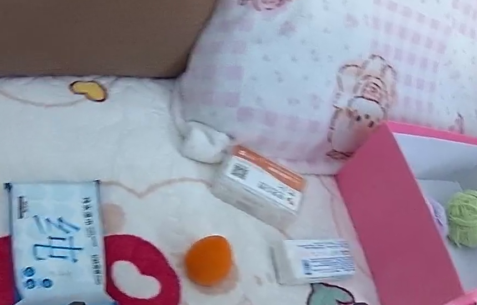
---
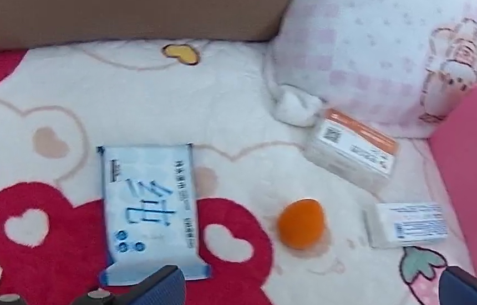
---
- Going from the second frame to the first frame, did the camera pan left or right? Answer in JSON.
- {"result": "right"}
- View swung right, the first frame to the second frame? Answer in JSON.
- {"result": "no"}
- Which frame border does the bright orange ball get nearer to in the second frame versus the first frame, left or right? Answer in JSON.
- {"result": "right"}
